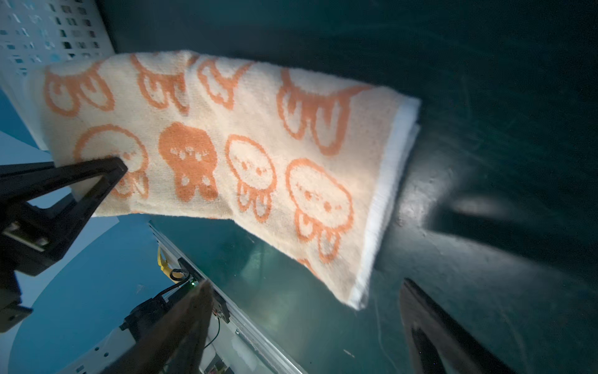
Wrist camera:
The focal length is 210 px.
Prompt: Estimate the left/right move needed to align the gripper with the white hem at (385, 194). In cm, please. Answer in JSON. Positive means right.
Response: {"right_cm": 4.4}

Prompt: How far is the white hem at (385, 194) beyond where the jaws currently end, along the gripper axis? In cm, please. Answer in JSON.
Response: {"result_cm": 2.7}

